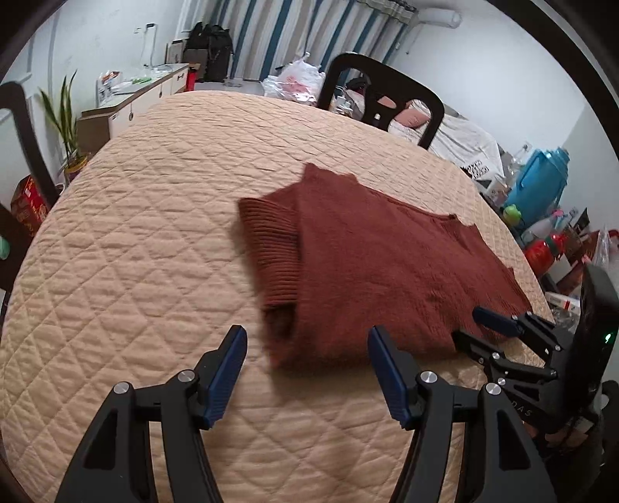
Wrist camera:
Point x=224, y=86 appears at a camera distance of 2476 millimetres.
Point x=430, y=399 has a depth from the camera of 62 millimetres.
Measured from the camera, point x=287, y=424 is 113 millimetres away.
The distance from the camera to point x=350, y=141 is 373 millimetres.
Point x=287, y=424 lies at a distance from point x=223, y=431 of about 36 millimetres.
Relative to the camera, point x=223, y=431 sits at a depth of 100 millimetres.
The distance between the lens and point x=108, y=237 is 136 millimetres.
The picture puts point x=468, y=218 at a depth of 369 millimetres.
